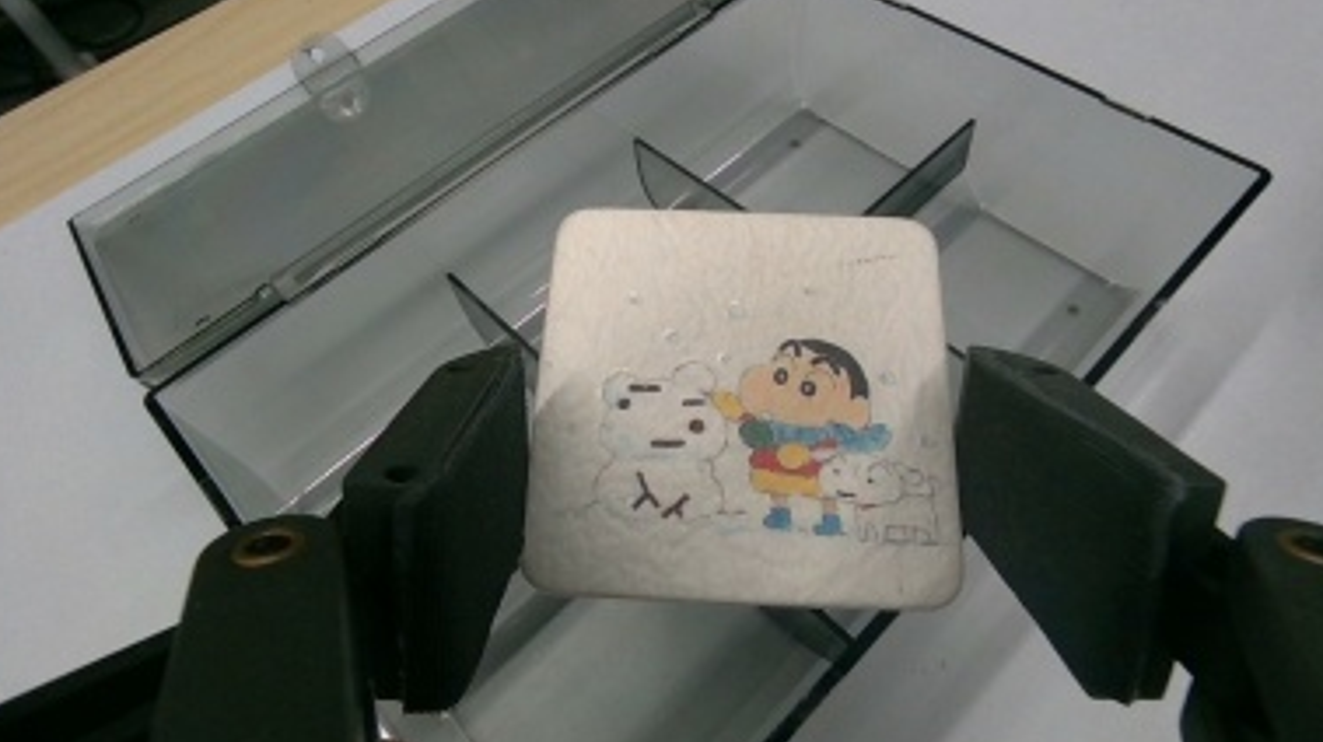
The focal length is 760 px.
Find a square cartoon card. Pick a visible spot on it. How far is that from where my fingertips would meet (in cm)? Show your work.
Where the fingertips would meet: at (754, 446), depth ≈ 11.4 cm
Square cartoon card: at (743, 481), depth ≈ 9.1 cm
Ahead = object depth - fingertip depth = 9.1 - 11.4 = -2.3 cm
Right of the fingertips ≈ -0.3 cm
Down from the fingertips ≈ 0.3 cm
Straight-line distance = √(ahead² + right² + down²) = √((-2.3)² + (-0.3)² + 0.3²) = 2.3 cm
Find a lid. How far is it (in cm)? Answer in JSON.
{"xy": [239, 225], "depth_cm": 22.2}
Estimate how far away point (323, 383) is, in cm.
19.2
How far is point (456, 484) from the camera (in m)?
0.071
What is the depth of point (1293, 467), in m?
0.163
